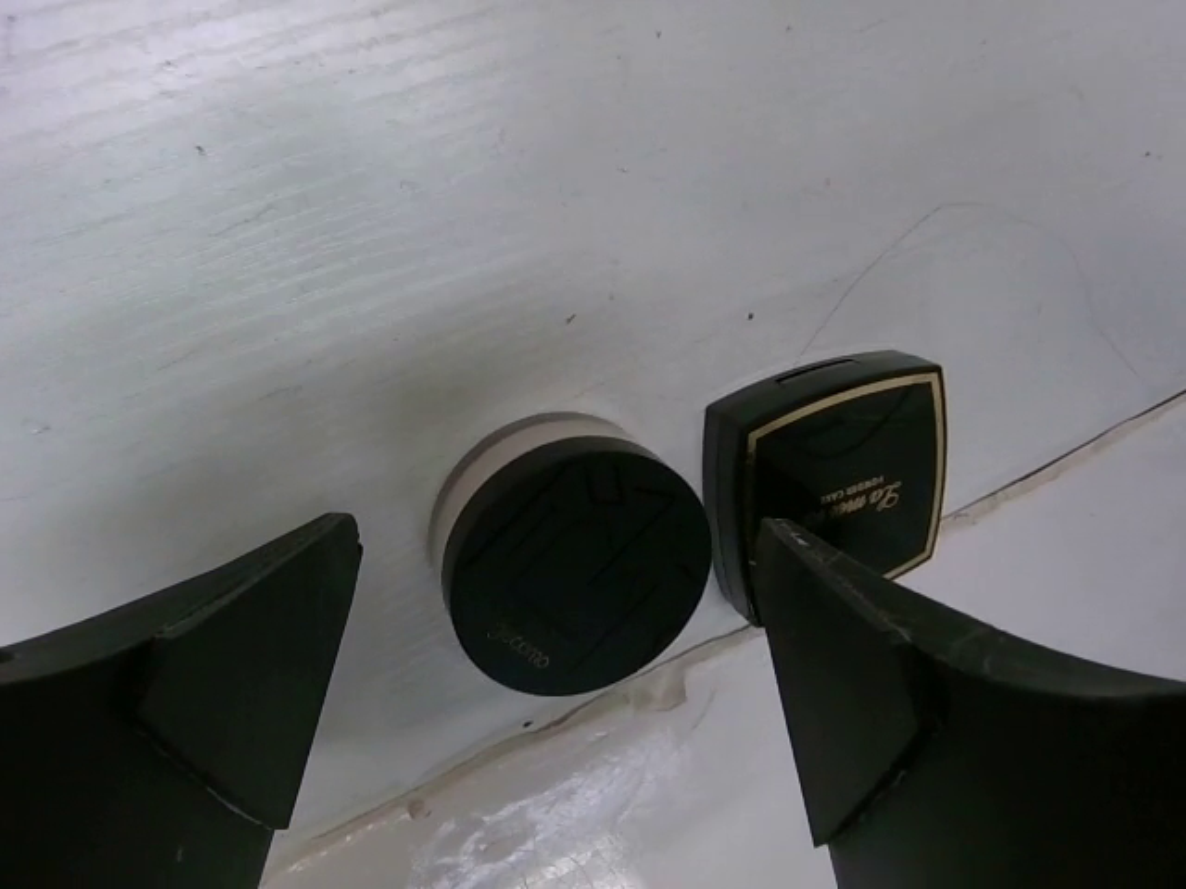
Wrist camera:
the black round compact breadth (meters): 0.060
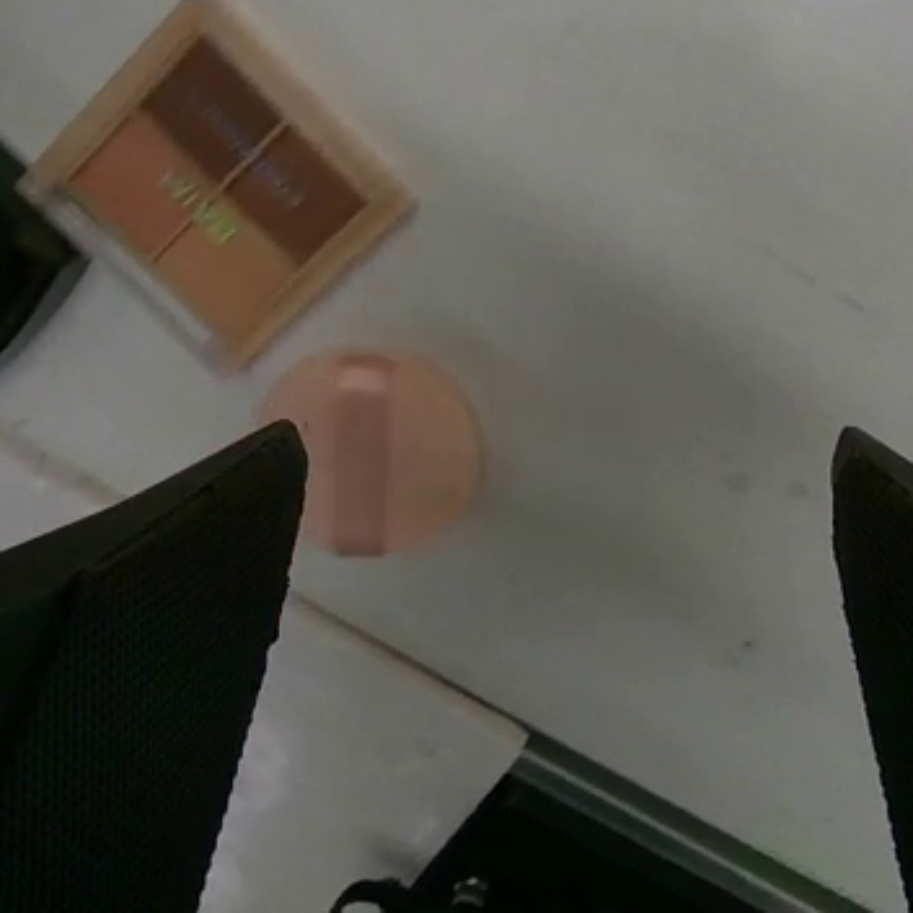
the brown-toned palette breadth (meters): 0.069
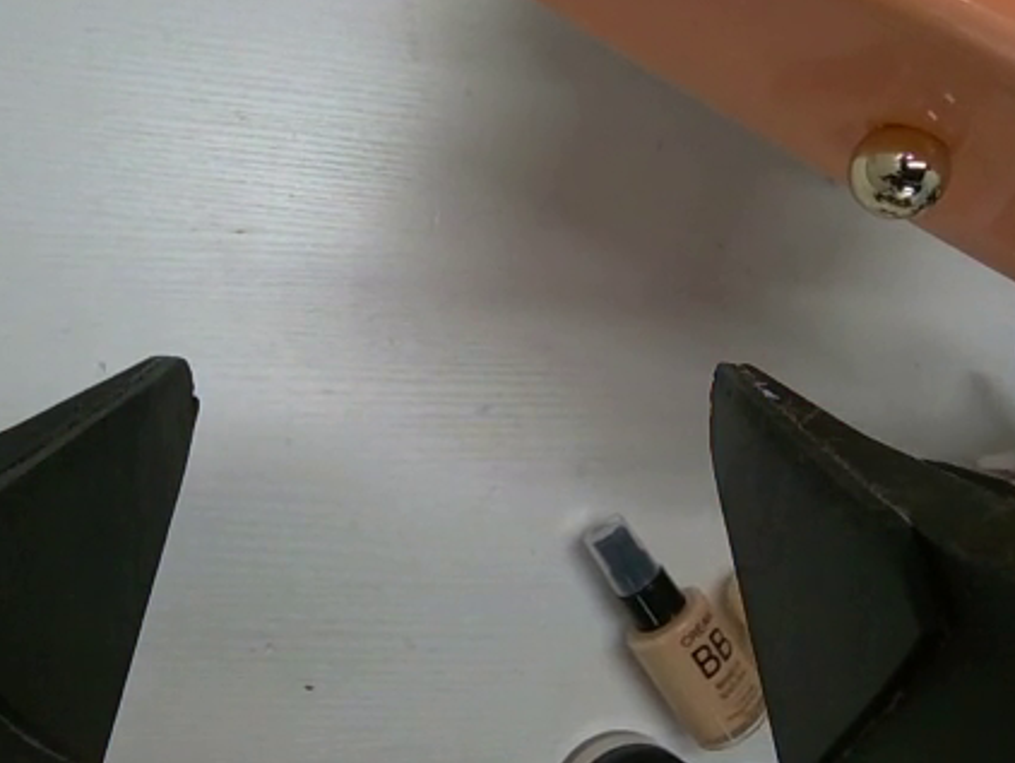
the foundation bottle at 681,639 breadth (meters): 0.038
